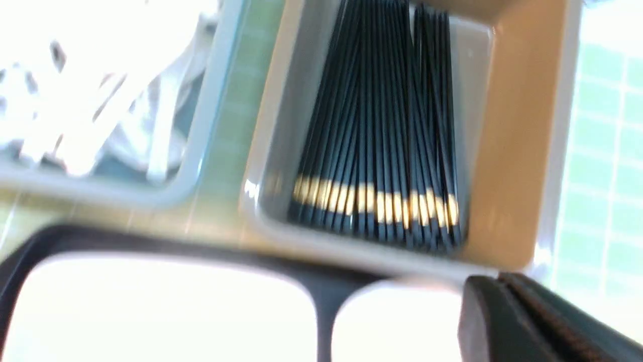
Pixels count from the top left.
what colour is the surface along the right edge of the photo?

pale green

i need the depth for the spot at x=254, y=242
Report lengths in inches. No need to be exact. Number only.

15

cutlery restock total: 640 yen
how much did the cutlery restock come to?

640 yen

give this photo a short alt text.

a bin of dark chopsticks with light ends sits beside a container of white utensils.

Distance of the spot at x=131, y=248 from camera < 11 inches?

no

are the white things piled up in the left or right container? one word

left

Which one is farther, camera-wise: the black chopsticks near x=382, y=125 or the spot at x=54, y=26?

black chopsticks near x=382, y=125

